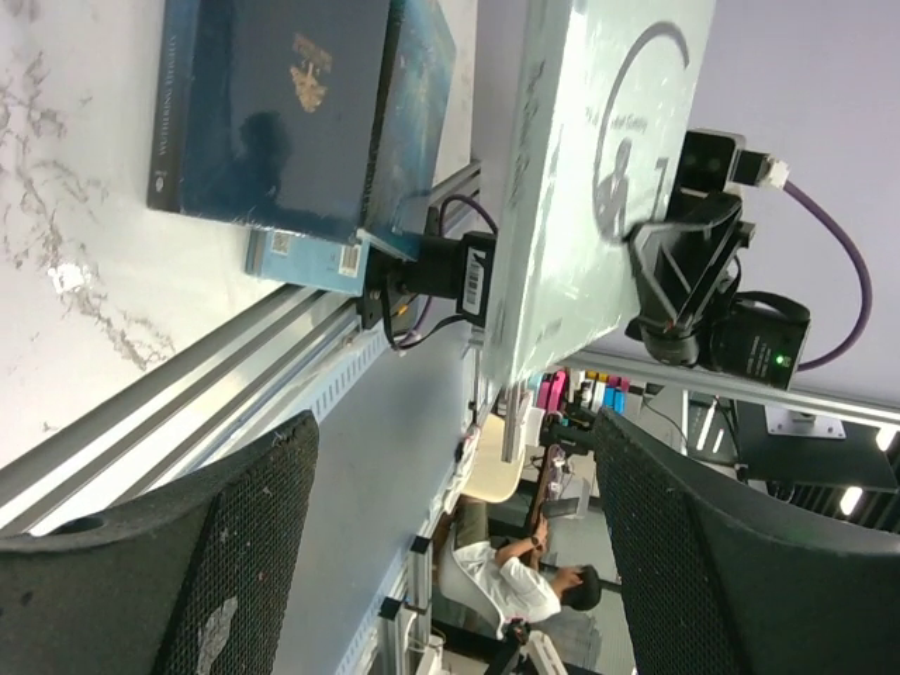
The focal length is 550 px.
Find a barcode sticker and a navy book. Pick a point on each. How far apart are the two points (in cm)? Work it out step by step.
Barcode sticker: at (473, 291), depth ≈ 52.8 cm
Navy book: at (267, 99), depth ≈ 29.6 cm
Gap across the image ≈ 14.4 cm
Depth gap = 52.8 - 29.6 = 23.2 cm
Straight-line distance = √(gap across the image² + depth gap²) = √(14.4² + 23.2²) = 27.3 cm
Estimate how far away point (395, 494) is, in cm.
72.0
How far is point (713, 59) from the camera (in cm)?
67.1
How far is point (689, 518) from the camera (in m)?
0.08
